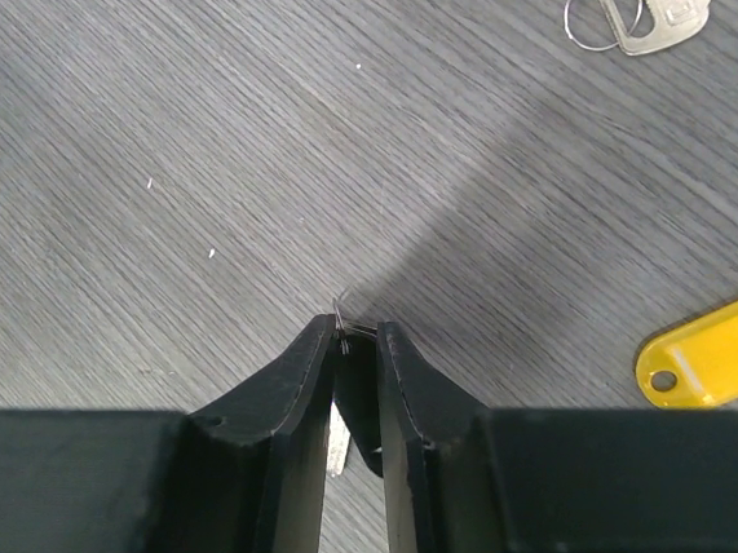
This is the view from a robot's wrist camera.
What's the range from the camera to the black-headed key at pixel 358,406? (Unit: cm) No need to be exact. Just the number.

16

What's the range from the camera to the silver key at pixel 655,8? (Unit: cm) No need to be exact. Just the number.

12

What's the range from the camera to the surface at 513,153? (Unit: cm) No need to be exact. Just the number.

14

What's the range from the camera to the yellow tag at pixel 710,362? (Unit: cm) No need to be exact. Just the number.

12

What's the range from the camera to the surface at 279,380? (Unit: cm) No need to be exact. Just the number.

9

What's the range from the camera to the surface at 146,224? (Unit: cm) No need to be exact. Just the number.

18

